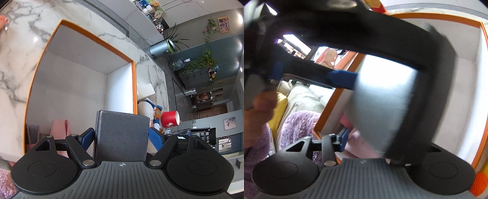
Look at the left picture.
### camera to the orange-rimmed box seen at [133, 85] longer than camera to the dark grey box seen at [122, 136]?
Yes.

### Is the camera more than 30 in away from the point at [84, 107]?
No.

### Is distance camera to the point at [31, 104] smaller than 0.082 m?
No.

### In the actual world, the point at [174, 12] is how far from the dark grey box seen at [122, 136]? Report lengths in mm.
2116 mm.

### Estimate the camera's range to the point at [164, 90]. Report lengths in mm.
739 mm.

